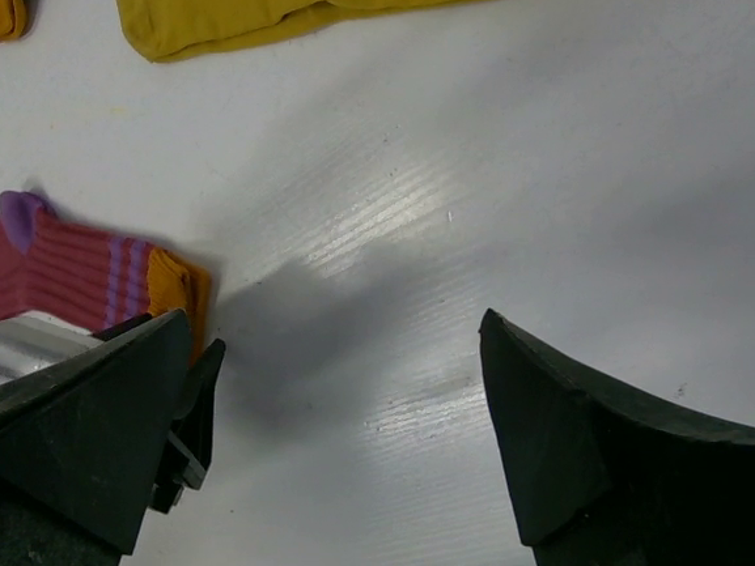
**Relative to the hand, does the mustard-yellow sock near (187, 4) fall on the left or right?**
Hmm, left.

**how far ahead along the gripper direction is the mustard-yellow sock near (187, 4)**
Still 22.4 centimeters.

